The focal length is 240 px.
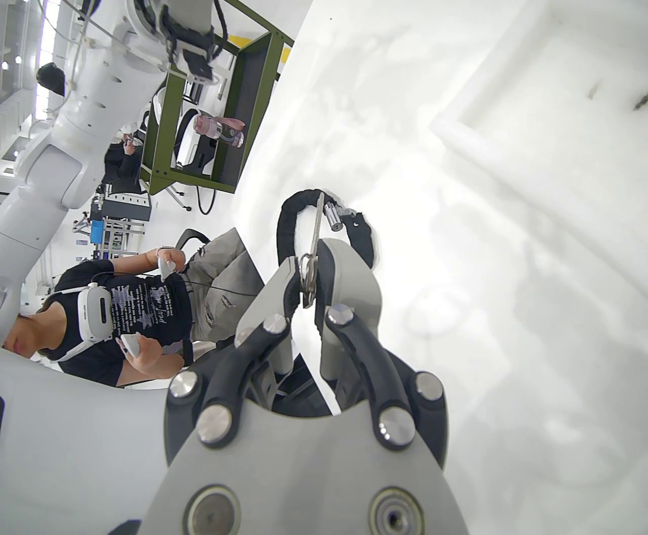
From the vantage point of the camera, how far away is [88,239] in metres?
4.07

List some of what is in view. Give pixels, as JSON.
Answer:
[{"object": "key ring", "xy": [306, 270]}]

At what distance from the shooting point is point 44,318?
64.6cm

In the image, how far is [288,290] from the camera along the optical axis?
10.3 cm

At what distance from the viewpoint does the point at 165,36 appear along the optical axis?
206 mm

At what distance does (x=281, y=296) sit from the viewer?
9.9cm

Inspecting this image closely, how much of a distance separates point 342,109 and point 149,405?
591 millimetres

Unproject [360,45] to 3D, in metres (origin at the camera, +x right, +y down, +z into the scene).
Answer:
(0.079, -0.345, 0.378)

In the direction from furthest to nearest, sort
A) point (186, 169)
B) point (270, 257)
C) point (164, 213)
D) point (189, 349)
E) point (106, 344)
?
point (164, 213), point (186, 169), point (189, 349), point (106, 344), point (270, 257)

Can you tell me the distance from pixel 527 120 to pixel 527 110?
0.034 ft

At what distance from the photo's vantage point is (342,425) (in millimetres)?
59

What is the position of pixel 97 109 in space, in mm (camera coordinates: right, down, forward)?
(-308, -211, 327)

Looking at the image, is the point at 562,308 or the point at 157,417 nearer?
the point at 562,308

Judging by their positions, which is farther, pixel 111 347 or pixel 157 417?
pixel 111 347

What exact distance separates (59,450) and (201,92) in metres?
3.42

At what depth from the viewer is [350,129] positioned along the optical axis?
38.9 centimetres

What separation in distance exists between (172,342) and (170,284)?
0.22 metres

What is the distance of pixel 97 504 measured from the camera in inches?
9.87
